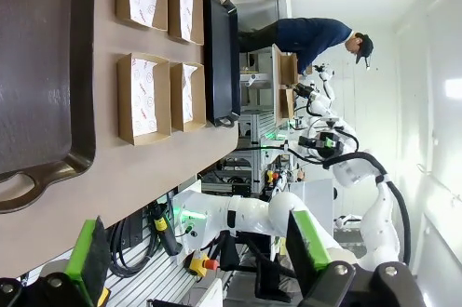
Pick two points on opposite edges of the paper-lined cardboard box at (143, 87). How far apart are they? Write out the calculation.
Real size ≈ 15.6 cm
Edge pixels: (143, 54), (145, 143)
Size in pixels = √((145 − 143)² + (143 − 54)²) = 89 px
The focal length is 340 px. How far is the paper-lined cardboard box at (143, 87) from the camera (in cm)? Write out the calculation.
Distance = focal length × real size ÷ size in pixels = 340 × 15.6 ÷ 89 = 59.6 cm
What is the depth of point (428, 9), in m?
2.99
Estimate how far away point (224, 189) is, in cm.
252.0
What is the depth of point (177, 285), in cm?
101.2
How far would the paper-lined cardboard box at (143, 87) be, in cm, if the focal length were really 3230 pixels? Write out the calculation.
Distance = focal length × real size ÷ size in pixels = 3230 × 15.6 ÷ 89 = 566.2 cm
